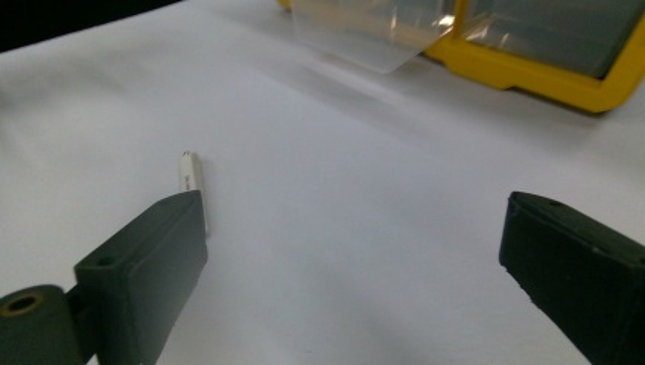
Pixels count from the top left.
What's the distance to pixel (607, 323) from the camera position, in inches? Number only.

2.5

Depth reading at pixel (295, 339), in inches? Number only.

6.0

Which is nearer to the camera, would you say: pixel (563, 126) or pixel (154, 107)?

pixel (563, 126)

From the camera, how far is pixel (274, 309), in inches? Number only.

6.4

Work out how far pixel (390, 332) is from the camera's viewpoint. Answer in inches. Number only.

6.0

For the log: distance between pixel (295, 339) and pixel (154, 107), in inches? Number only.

9.6

